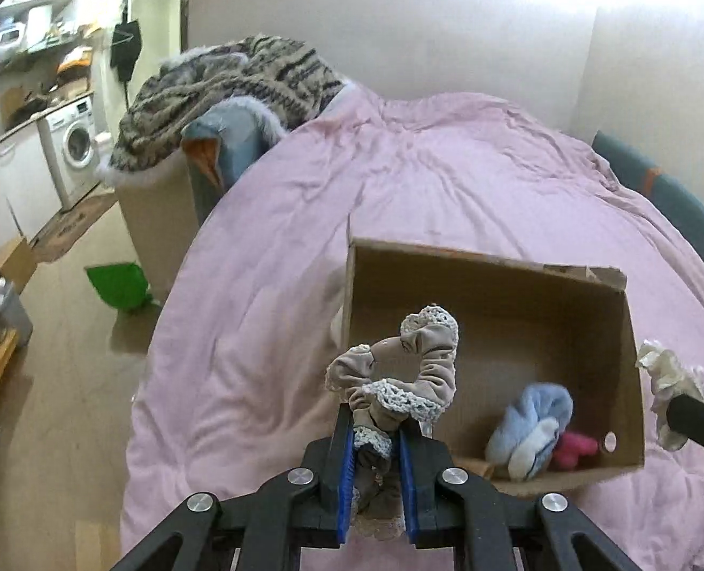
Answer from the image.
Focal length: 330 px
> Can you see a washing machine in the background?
Yes, a white front-loading washing machine is visible at the left.
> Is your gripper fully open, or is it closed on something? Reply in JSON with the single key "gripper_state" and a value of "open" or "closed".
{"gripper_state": "closed"}
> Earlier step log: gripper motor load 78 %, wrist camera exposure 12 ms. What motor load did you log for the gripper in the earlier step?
78 %
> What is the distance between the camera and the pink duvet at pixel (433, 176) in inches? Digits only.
33.3
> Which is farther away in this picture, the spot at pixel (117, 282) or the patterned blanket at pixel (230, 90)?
spot at pixel (117, 282)
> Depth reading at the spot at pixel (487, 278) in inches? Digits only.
10.8
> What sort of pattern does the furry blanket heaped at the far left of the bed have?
It has dark, irregular stripes, like an animal print.
